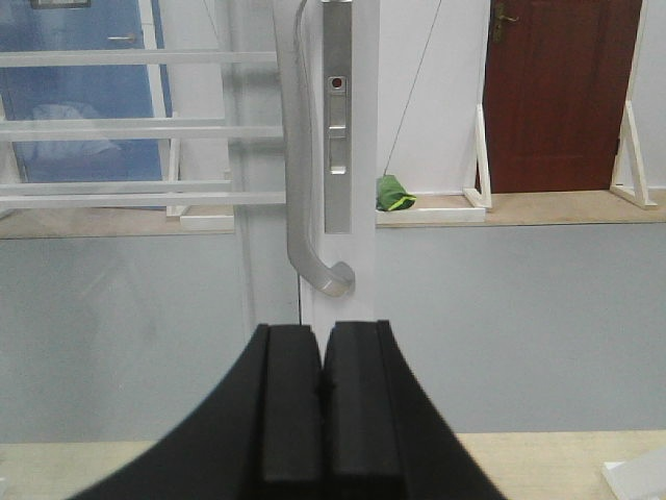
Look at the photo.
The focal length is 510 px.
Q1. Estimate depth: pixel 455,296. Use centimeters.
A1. 211.5 cm

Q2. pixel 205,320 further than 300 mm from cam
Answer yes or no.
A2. yes

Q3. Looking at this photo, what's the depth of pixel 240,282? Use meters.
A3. 0.559 m

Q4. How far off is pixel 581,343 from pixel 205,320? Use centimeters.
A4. 155.8 cm

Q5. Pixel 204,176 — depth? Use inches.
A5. 20.5 in

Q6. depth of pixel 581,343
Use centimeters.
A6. 175.2 cm

